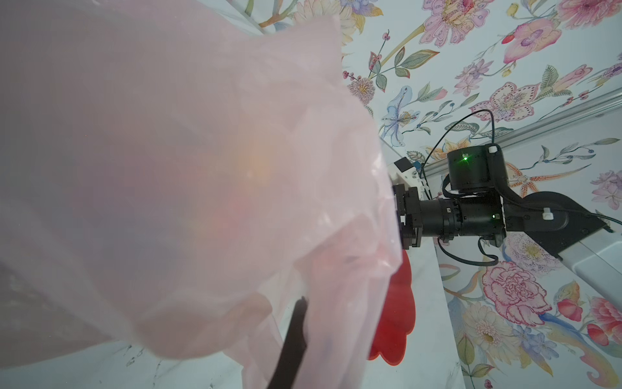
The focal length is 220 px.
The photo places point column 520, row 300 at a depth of 0.597 m.
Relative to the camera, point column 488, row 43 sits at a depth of 0.502 m.
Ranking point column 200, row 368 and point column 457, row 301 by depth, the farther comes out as point column 457, row 301.
